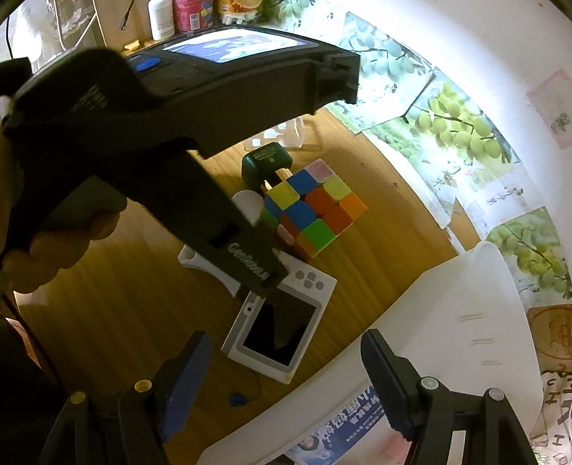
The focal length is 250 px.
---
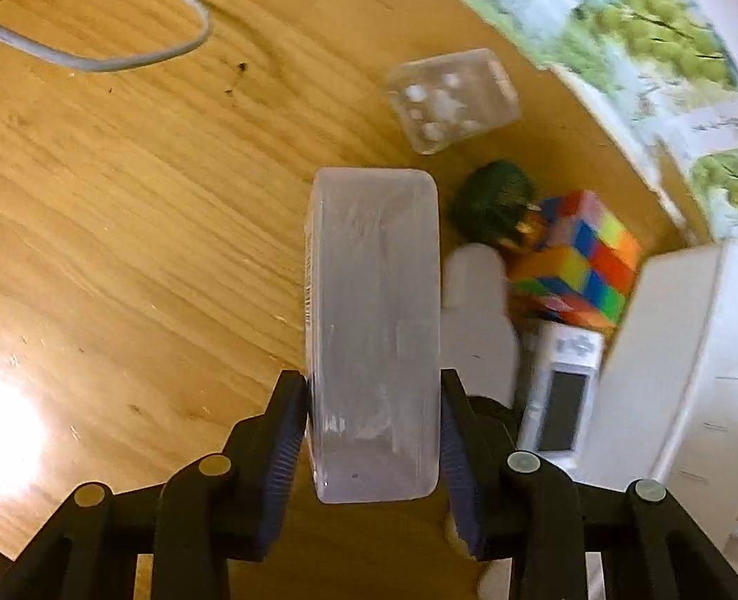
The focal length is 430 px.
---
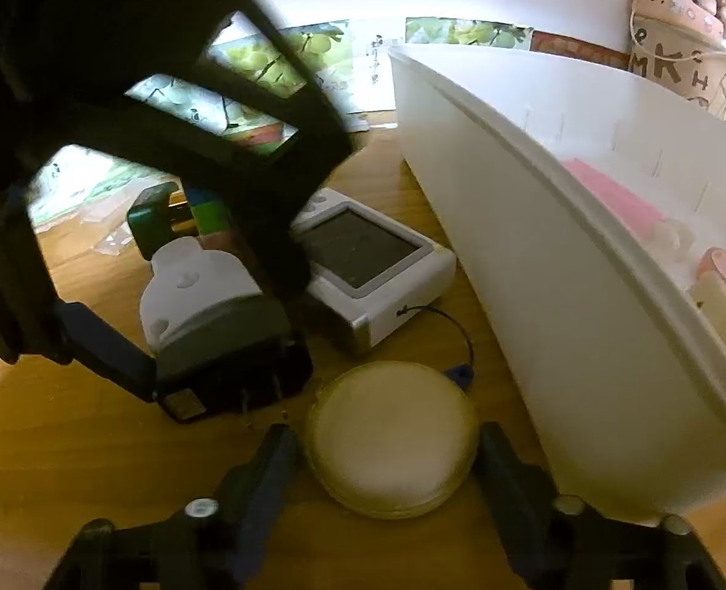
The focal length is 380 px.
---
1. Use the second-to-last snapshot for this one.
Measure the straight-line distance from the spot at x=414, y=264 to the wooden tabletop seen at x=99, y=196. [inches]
5.9
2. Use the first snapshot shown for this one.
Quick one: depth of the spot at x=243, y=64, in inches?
2.4
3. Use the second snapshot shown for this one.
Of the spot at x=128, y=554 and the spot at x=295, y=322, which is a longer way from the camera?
spot at x=295, y=322
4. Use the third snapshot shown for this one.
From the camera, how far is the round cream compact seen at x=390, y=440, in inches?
4.2
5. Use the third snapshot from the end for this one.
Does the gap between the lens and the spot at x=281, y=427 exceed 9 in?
Nope
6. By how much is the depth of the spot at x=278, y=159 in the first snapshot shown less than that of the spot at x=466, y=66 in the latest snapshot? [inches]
2.1
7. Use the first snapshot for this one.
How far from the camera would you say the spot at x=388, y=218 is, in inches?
9.7
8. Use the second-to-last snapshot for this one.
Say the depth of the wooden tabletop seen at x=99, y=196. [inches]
6.4
